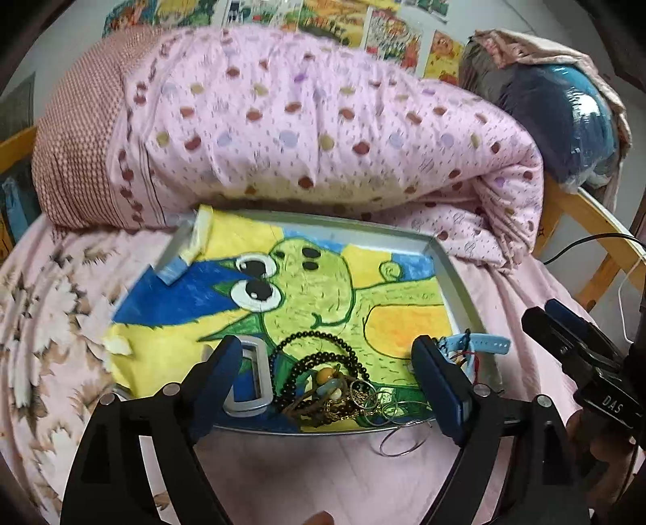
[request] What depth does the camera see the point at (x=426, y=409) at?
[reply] 18.7 centimetres
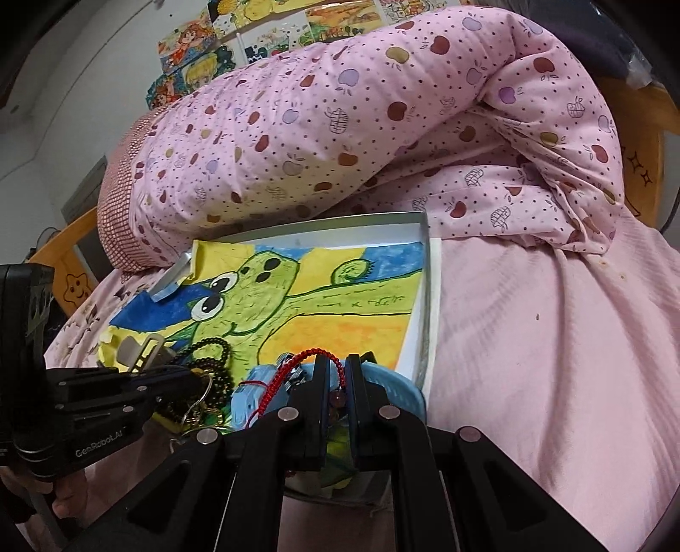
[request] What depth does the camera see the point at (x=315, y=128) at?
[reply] 20.3 centimetres
